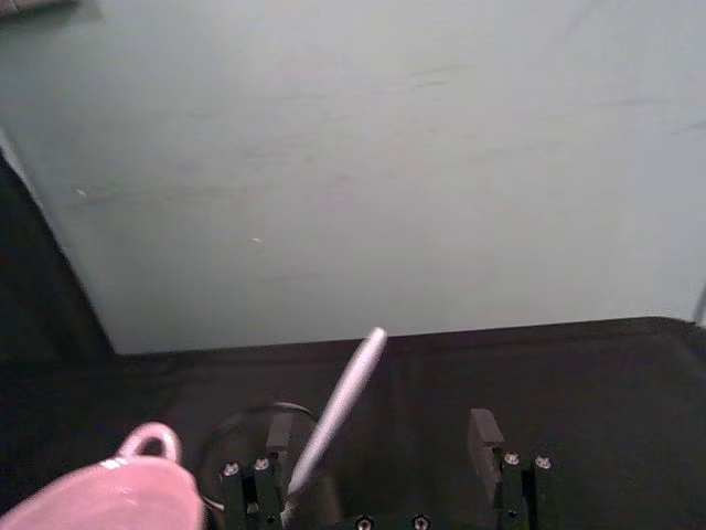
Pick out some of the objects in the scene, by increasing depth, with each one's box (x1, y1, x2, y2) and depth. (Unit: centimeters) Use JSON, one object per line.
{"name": "white pen", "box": [288, 328, 387, 498], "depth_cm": 25.8}
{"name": "pink bowl", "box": [0, 423, 203, 530], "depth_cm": 33.9}

